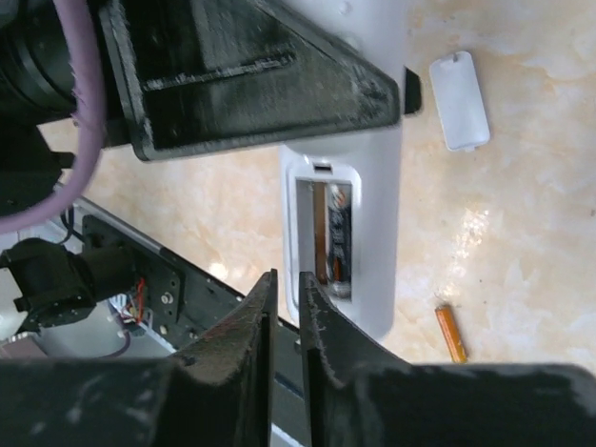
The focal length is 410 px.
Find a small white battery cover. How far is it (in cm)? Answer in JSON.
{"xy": [457, 93], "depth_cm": 26.7}
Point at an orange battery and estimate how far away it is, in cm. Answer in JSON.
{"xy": [446, 317], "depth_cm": 30.1}
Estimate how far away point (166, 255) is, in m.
0.479
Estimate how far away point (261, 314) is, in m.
0.102
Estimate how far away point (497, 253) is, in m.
0.276
